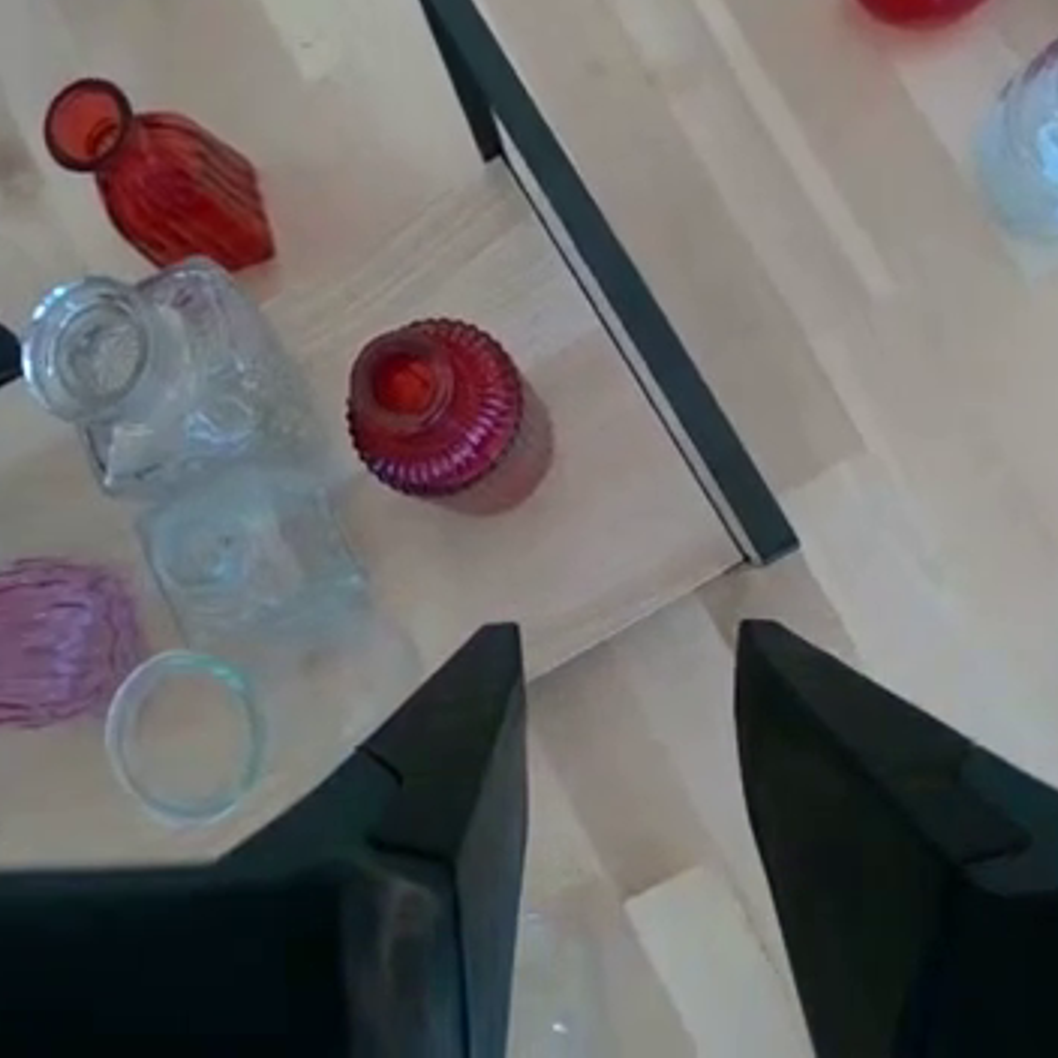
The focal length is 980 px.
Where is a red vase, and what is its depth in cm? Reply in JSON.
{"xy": [175, 175], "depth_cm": 40.6}
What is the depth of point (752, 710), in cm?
9.3
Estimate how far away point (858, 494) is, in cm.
42.4
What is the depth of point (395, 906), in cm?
4.6
